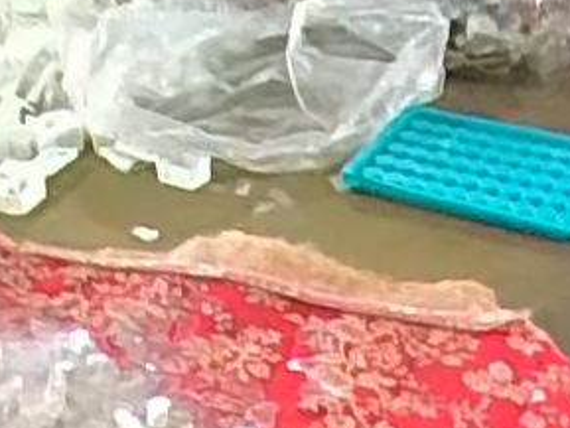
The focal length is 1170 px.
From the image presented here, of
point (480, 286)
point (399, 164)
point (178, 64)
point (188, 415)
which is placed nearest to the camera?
point (188, 415)

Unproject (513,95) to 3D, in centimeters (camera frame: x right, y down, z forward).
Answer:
(13.7, -7.1, 70.1)

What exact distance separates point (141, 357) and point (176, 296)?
0.036 meters

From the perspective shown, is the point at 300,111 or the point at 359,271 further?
the point at 300,111

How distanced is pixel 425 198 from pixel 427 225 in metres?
0.018

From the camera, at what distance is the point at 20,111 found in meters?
0.662

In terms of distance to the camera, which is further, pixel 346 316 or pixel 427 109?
pixel 427 109

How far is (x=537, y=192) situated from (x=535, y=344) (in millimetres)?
131

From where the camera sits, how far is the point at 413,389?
0.448 meters

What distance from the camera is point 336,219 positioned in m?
0.587

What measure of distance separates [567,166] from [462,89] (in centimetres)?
12.3

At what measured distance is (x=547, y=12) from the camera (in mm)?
654

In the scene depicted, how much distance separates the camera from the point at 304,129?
631 millimetres

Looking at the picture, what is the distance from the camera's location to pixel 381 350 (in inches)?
18.51

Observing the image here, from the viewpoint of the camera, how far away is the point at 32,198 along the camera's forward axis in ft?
1.966

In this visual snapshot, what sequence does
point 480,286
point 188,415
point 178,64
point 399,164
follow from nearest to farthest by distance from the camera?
point 188,415
point 480,286
point 399,164
point 178,64

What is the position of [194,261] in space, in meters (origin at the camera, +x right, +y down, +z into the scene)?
(-0.039, 0.020, 0.504)

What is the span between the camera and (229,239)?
51.3 cm

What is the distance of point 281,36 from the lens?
0.682 metres

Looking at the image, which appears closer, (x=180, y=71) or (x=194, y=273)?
(x=194, y=273)

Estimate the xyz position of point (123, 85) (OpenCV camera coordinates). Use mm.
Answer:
(-93, -74, 676)

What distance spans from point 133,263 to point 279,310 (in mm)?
73

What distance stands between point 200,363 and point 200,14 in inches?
10.73
